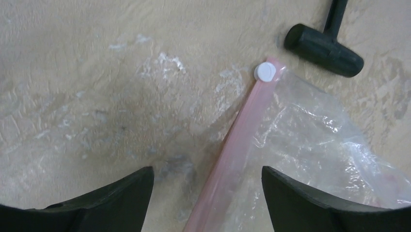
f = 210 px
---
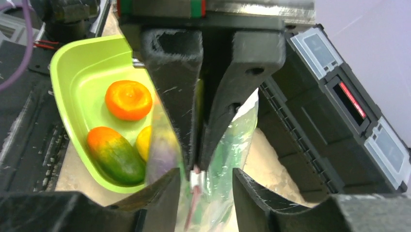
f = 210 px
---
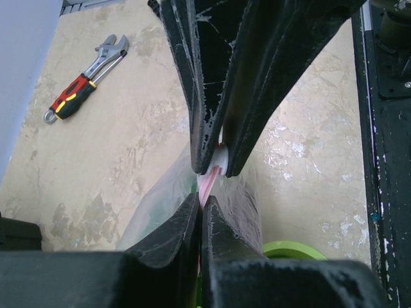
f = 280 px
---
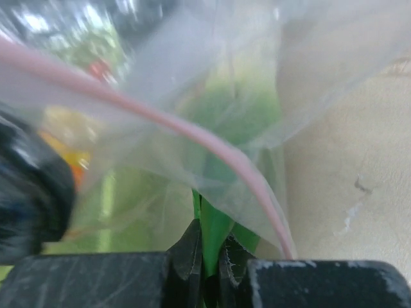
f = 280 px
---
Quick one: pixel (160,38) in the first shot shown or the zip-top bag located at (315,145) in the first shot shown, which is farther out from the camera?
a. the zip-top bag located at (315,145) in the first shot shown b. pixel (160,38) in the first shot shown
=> a
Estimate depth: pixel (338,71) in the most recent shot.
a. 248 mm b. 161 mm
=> a
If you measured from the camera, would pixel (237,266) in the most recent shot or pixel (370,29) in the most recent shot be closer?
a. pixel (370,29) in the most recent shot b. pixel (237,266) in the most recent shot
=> b
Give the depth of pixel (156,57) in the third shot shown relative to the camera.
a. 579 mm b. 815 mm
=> a
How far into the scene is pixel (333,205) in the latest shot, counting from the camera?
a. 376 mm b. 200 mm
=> b
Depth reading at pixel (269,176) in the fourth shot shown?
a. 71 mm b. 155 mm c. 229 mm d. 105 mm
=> c
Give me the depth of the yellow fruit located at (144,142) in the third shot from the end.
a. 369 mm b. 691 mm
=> a
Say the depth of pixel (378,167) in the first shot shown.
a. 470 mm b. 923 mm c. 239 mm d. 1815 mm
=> c
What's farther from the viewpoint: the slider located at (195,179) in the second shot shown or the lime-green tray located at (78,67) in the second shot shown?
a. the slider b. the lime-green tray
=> b
